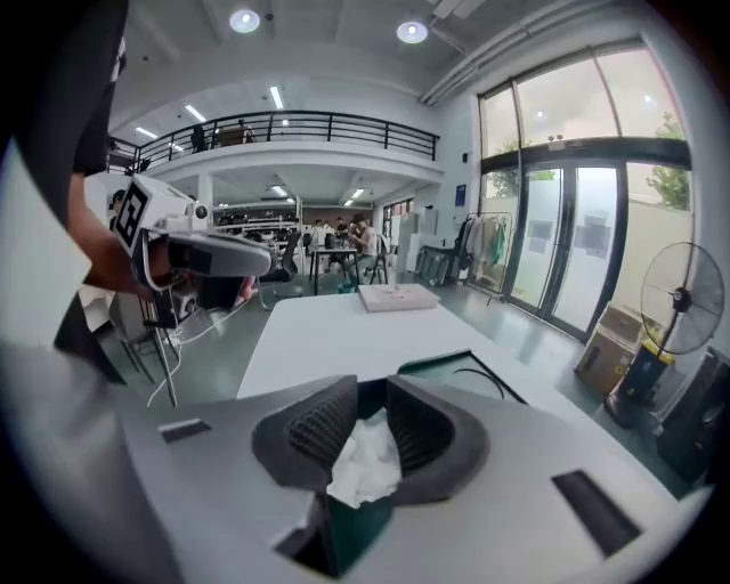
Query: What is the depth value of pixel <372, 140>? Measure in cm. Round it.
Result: 332
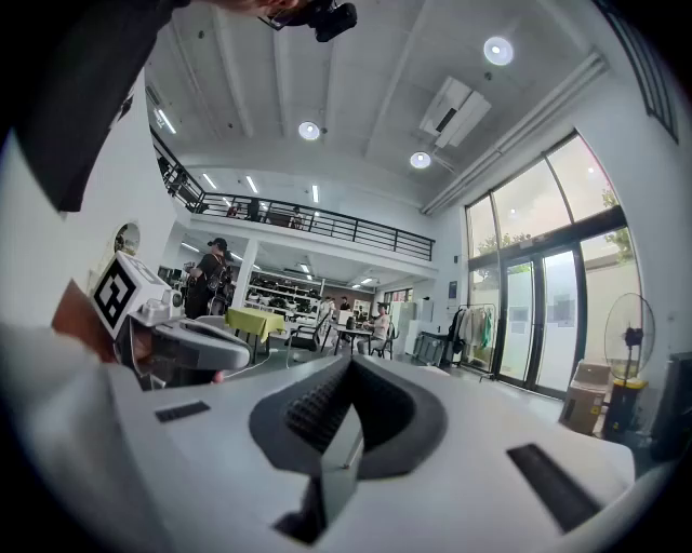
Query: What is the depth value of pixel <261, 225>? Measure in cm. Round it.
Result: 420
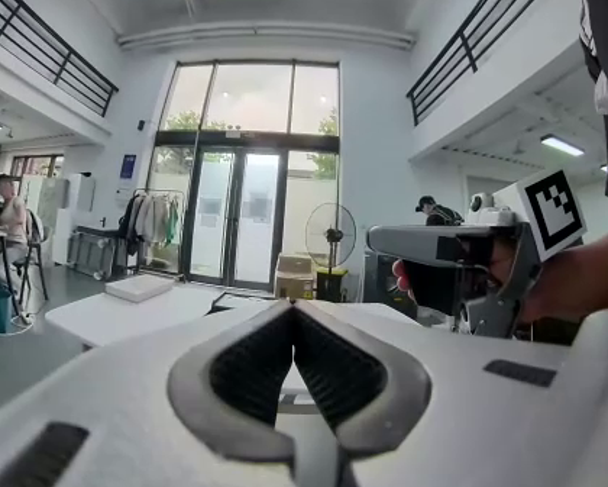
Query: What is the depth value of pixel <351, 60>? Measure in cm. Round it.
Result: 342
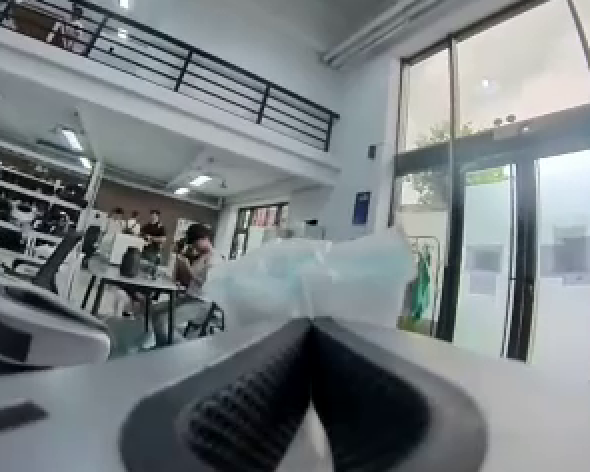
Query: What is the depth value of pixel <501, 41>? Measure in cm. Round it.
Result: 288
